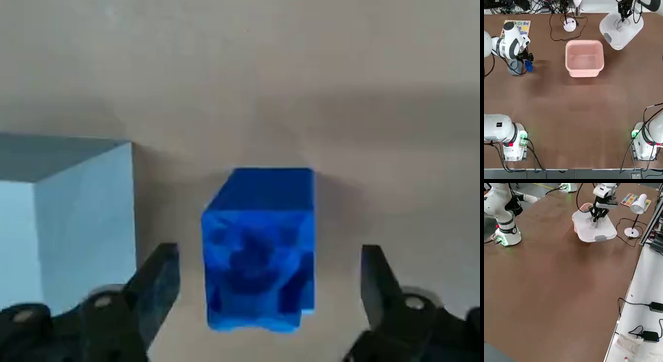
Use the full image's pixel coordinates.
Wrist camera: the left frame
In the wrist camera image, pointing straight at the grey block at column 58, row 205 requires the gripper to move up.
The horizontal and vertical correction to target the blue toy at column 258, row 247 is 0.4cm left and 0.9cm up.
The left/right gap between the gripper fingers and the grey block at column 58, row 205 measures 8.8cm left.
